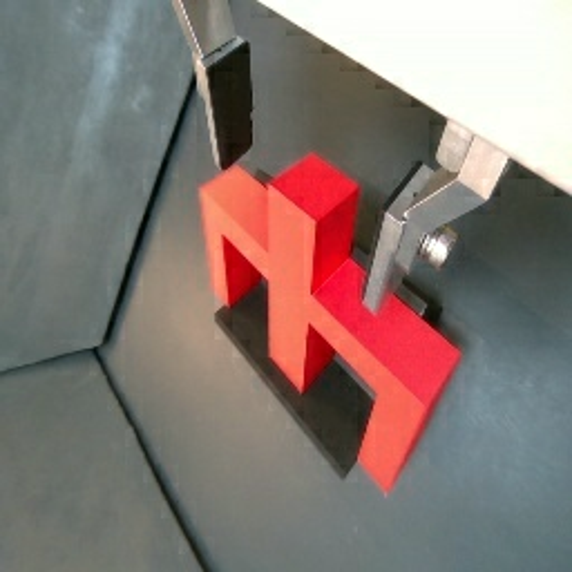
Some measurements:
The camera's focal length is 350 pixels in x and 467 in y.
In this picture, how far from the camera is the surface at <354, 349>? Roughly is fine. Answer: roughly 16 cm
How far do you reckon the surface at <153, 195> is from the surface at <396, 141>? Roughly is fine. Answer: roughly 24 cm
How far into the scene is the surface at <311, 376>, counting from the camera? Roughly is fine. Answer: roughly 22 cm
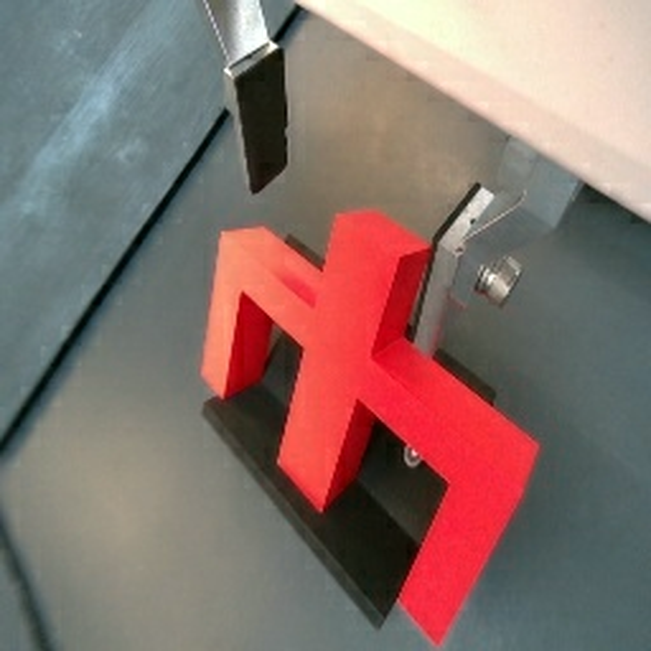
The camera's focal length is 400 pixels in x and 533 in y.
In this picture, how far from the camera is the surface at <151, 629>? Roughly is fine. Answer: roughly 22 cm
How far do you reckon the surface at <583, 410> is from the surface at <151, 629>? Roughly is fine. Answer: roughly 25 cm
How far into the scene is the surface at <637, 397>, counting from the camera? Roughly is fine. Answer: roughly 19 cm
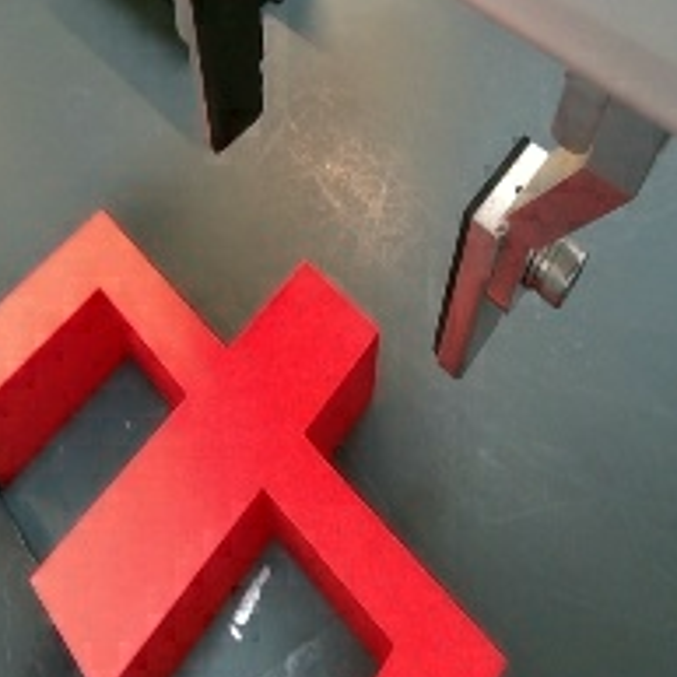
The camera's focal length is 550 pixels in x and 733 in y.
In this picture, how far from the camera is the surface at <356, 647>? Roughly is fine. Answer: roughly 15 cm
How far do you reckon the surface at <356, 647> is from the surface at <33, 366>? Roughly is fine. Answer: roughly 11 cm
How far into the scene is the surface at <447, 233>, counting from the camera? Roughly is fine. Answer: roughly 21 cm
